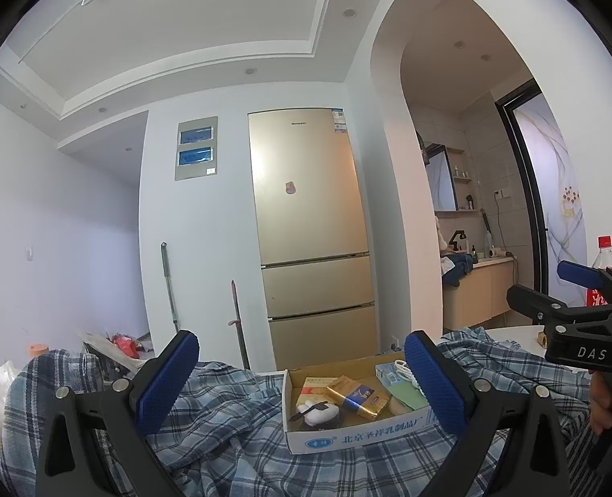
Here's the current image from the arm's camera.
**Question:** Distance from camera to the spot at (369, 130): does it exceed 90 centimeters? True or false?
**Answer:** true

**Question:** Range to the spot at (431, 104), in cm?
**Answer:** 184.4 centimeters.

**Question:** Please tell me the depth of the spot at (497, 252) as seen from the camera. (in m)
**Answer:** I'd say 1.569 meters.

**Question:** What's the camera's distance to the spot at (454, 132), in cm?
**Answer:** About 188.8 centimeters from the camera.

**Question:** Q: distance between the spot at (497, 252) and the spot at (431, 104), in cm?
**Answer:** I'd say 146.6 centimeters.

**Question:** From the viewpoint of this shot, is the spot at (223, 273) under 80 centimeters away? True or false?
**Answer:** false

